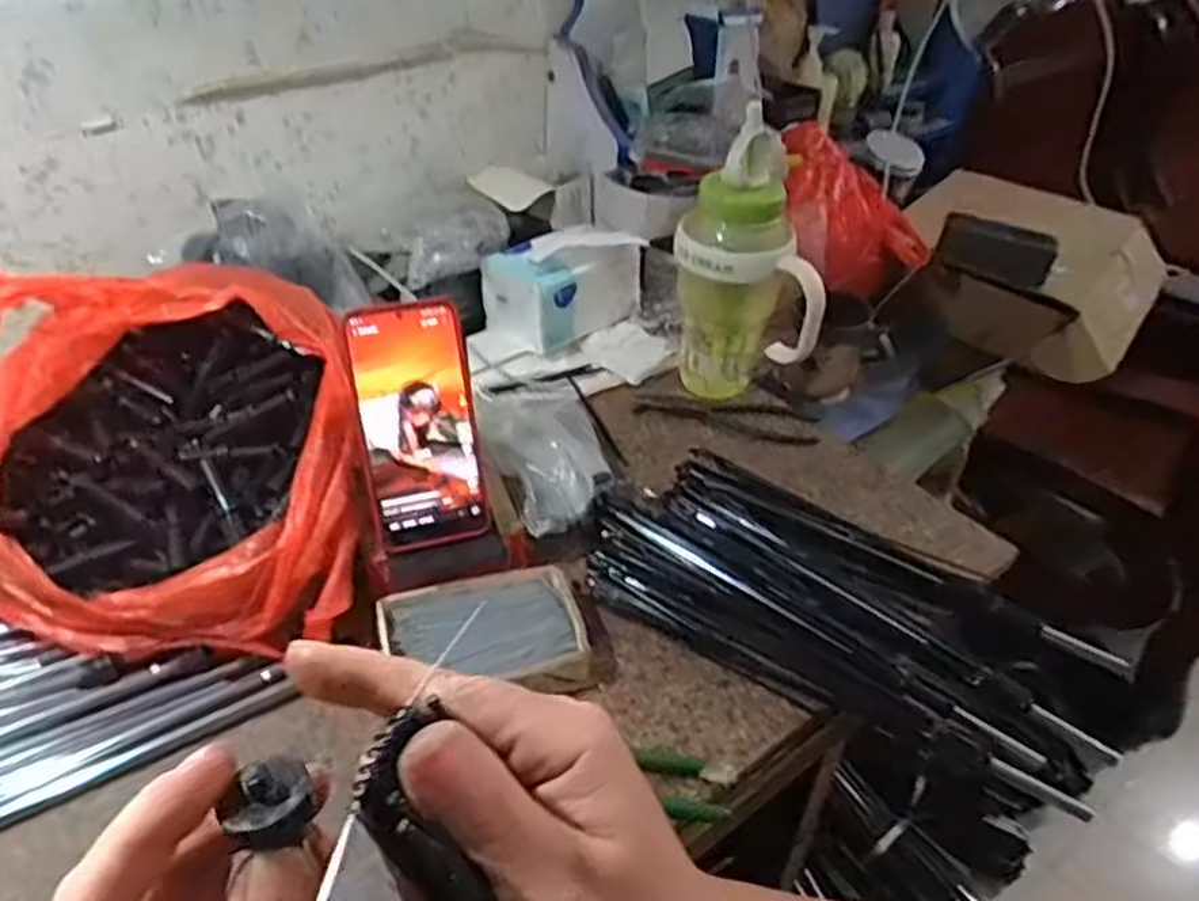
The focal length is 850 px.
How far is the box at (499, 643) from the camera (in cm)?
57.4
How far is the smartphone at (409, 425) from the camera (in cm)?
57.7
